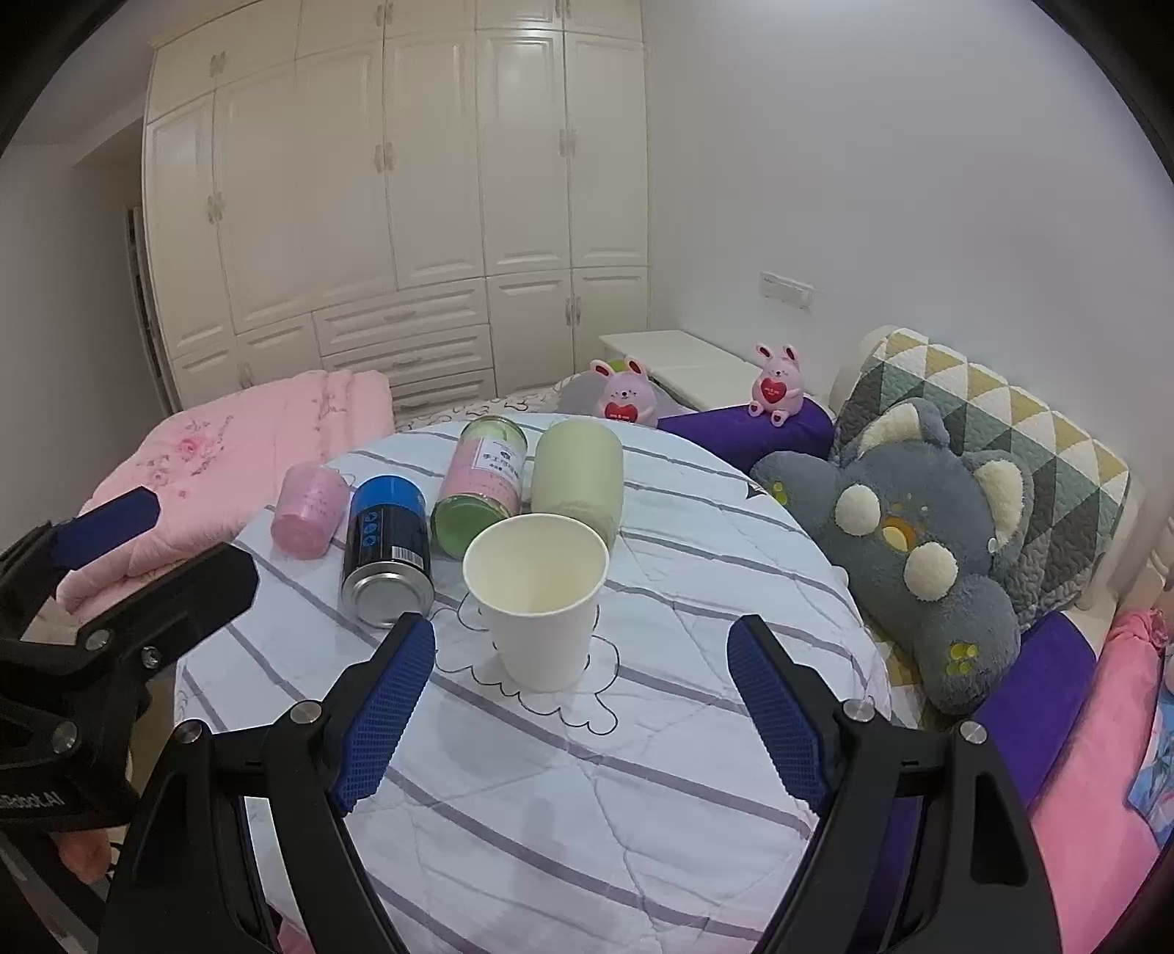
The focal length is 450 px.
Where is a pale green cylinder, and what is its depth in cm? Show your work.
Pixel: (577, 481)
Edge pixels: (533, 473), (623, 486)
Size in the image = √((623 - 533)² + (486 - 473)²) = 91 px
True size ≈ 7.0 cm
Distance = focal length × true size / size in the image = 450 × 7.0 / 91 = 34.6 cm
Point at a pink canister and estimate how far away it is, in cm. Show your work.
Pixel: (483, 485)
Edge pixels: (446, 475), (521, 503)
Size in the image = √((521 - 446)² + (503 - 475)²) = 80 px
True size ≈ 6.2 cm
Distance = focal length × true size / size in the image = 450 × 6.2 / 80 = 34.9 cm
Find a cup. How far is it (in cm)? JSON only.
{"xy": [536, 571], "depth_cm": 25.6}
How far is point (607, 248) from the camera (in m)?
1.875
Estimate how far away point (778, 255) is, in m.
1.185
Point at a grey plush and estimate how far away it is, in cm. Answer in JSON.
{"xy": [923, 485], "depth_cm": 58.9}
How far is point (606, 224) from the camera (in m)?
1.806
